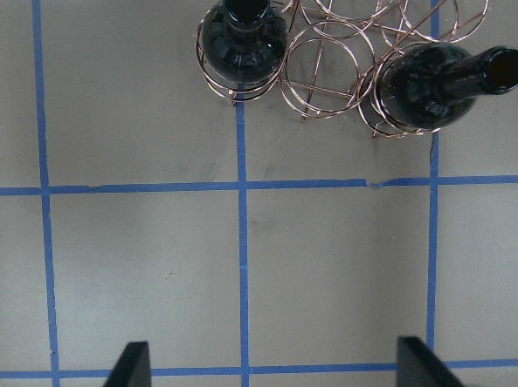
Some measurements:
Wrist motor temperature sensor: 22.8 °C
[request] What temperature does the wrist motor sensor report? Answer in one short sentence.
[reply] The wrist motor sensor reports 22.8 °C.
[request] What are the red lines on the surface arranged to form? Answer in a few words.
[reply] A grid, but the lines are blue.
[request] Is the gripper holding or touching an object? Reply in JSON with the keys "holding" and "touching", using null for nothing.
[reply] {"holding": null, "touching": null}
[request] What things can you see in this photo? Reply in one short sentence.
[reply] Two dark bottles in a copper-coloured wire rack, a grey surface marked with blue lines, and the dark tips of a gripper.
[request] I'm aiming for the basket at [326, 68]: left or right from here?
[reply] right
